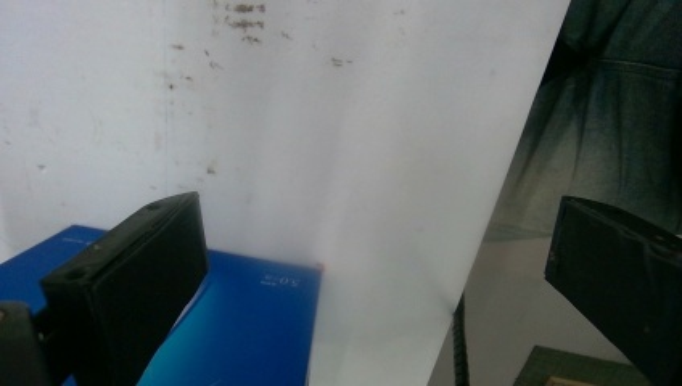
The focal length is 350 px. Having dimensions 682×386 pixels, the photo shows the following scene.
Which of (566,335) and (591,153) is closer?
(591,153)

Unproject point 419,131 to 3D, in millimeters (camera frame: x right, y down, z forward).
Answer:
(65, -53, 294)

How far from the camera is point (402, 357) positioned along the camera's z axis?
382 mm

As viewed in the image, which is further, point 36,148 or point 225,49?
point 36,148

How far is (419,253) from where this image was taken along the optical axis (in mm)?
335

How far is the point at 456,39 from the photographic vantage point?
0.881 feet

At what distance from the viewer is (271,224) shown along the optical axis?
0.329 meters

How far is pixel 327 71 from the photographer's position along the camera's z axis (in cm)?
27.9

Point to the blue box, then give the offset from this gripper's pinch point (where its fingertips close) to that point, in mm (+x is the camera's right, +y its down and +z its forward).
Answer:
(243, 322), offset (-84, 90, 150)

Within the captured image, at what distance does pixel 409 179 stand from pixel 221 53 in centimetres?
18.7

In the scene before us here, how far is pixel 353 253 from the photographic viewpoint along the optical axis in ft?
1.107

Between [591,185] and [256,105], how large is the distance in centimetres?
39.1

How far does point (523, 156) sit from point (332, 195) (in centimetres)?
26.6

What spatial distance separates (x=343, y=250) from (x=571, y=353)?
50.28 inches

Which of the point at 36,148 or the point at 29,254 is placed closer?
the point at 29,254

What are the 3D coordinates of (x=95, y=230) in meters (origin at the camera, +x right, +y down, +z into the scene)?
(-0.235, 0.036, 0.331)

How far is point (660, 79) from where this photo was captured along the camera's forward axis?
1.199ft

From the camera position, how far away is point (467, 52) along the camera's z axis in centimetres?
27.2
